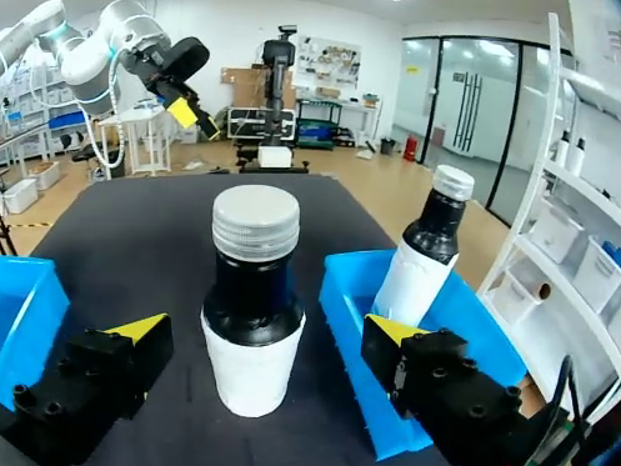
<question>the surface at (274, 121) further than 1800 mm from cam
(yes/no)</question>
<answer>yes</answer>
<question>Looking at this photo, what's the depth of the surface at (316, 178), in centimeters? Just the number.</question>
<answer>70.9</answer>
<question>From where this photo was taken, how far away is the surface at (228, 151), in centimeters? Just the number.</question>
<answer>327.6</answer>
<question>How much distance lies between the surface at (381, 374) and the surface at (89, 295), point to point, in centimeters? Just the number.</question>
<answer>36.1</answer>
